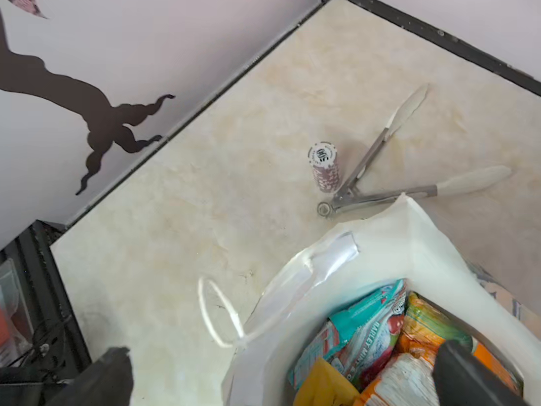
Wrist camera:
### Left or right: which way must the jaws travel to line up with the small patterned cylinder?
right

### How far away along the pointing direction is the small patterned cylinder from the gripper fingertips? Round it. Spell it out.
thirty-five centimetres

